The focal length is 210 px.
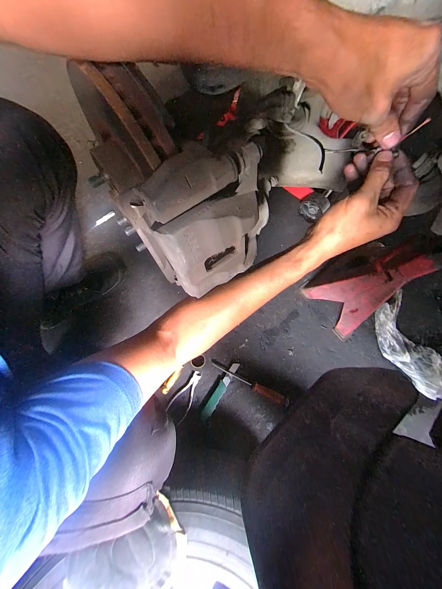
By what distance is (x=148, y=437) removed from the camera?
264 millimetres

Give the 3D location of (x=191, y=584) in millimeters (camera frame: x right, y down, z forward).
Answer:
(-59, 573, 424)

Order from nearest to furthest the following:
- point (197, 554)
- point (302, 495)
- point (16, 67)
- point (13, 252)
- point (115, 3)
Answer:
point (115, 3) < point (302, 495) < point (13, 252) < point (197, 554) < point (16, 67)

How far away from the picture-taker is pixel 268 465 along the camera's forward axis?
17.45 inches

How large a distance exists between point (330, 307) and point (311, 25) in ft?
2.07

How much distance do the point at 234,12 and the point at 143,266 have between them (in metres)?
0.62

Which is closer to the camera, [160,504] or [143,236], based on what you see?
[143,236]

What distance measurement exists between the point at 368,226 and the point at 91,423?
0.37m

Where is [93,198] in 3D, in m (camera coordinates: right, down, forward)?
(-0.447, -0.338, 0.755)

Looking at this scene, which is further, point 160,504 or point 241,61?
point 160,504

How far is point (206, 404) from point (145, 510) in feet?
1.19

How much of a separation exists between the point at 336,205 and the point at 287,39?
0.528ft

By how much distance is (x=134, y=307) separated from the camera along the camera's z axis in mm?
675

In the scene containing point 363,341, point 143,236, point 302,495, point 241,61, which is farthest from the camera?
point 363,341

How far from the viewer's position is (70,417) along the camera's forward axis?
20.9 cm

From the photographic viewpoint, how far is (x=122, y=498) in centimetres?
23.7

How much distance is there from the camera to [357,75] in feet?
0.60

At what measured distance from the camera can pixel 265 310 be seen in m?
0.68

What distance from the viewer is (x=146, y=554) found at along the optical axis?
14.35 inches

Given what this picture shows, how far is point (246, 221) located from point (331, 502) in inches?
14.65

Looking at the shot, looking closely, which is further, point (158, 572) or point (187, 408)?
point (187, 408)

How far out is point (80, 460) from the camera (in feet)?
0.67

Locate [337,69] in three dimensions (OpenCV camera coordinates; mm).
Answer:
(98, -190, 181)
